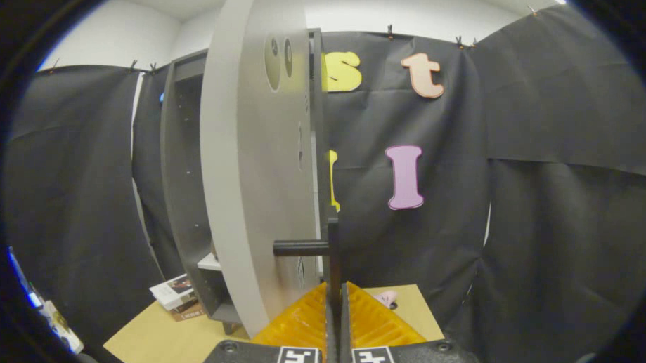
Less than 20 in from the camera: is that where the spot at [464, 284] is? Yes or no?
no

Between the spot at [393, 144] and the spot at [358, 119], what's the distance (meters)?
0.193 m

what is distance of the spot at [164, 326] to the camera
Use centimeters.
52.5 cm

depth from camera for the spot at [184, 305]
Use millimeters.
616 mm

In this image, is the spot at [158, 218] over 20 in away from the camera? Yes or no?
yes

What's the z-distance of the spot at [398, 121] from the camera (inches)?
36.3 in

